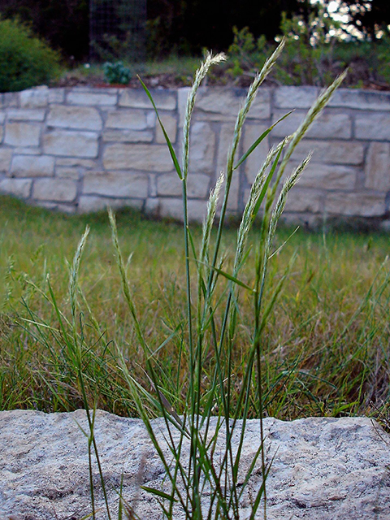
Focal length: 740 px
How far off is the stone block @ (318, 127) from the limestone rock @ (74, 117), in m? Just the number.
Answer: 1.39
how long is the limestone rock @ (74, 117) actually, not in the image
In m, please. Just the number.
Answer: 0.31
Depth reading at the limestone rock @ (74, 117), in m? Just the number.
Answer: 4.25
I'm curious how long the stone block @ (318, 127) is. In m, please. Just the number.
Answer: 0.44
